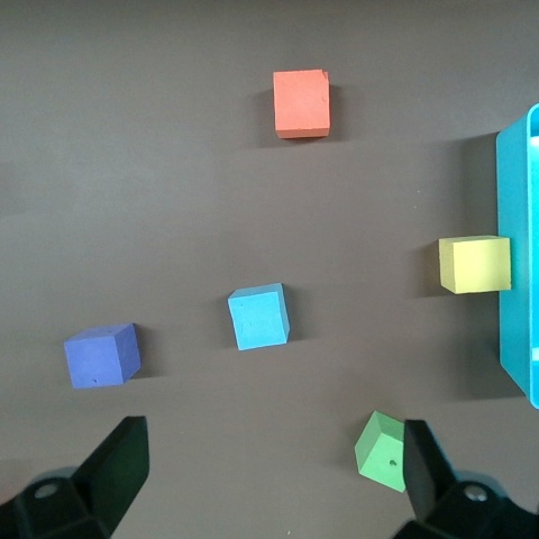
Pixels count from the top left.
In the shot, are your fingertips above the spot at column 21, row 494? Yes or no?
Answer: Yes.
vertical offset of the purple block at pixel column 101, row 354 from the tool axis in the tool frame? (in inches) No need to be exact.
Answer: Move the gripper 3 in down.
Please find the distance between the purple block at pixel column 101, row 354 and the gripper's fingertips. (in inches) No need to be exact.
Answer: My estimate: 16 in.
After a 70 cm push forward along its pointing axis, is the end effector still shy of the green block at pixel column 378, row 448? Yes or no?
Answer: no
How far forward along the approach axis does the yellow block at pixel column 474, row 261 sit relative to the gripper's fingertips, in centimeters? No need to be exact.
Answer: 33 cm or so.
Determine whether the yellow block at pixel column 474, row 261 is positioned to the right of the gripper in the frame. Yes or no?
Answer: yes
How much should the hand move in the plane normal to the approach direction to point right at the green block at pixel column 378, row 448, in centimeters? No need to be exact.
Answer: Go 10 cm right and 19 cm down.
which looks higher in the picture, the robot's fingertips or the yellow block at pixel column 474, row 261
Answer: The yellow block at pixel column 474, row 261 is higher in the picture.
